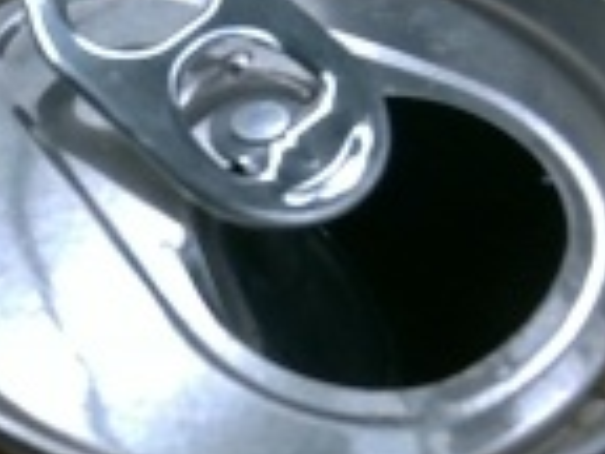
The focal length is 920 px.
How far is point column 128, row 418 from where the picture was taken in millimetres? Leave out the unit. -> 58
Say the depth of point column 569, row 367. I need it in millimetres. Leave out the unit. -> 68
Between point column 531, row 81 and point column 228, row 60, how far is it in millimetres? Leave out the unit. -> 28
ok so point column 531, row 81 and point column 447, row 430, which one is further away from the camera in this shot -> point column 531, row 81
